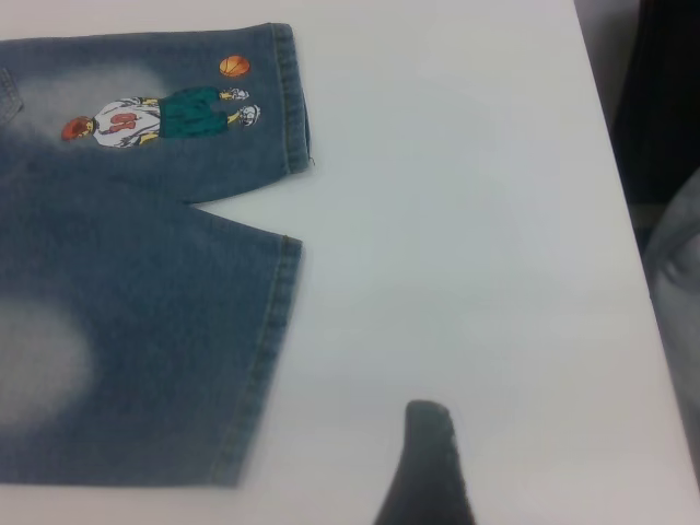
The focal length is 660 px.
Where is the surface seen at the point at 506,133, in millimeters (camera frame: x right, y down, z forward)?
(133, -110, 546)

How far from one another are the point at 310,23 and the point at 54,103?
242 mm

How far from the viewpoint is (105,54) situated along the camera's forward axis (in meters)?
0.62

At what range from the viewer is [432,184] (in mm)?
524

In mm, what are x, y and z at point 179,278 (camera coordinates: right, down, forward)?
(-120, 7, 488)

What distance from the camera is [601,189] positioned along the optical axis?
20.07 inches

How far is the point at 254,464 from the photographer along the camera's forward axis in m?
0.42

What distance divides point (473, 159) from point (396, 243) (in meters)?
0.10

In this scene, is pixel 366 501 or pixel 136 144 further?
pixel 136 144

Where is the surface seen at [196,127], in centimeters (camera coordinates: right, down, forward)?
(-12.5, -12.0, 56.4)

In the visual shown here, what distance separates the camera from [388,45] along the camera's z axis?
611mm

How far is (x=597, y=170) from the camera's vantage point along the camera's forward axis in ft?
1.71

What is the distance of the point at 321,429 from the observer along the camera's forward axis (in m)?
0.43

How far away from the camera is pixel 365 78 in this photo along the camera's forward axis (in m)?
0.59

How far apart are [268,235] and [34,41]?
0.33 meters

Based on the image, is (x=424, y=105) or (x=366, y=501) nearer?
(x=366, y=501)

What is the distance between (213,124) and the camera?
565mm

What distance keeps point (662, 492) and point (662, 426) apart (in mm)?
41

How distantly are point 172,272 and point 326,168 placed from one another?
0.485 ft

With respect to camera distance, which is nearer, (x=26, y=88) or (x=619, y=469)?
(x=619, y=469)

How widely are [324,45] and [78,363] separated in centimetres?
35.4
